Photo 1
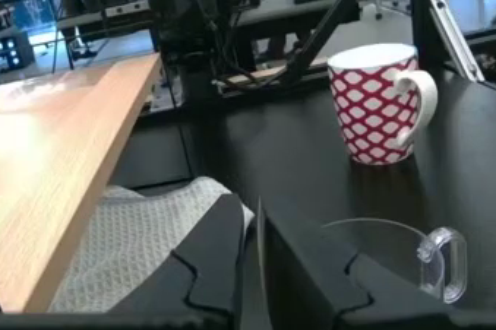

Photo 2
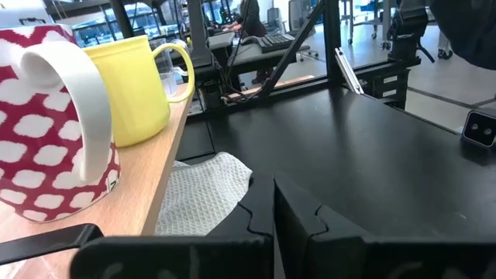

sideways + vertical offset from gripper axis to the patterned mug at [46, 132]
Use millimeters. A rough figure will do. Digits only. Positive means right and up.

-116, 16

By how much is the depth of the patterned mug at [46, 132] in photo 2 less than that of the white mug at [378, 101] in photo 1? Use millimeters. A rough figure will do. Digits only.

306

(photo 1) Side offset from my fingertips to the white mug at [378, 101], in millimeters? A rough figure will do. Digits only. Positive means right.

146

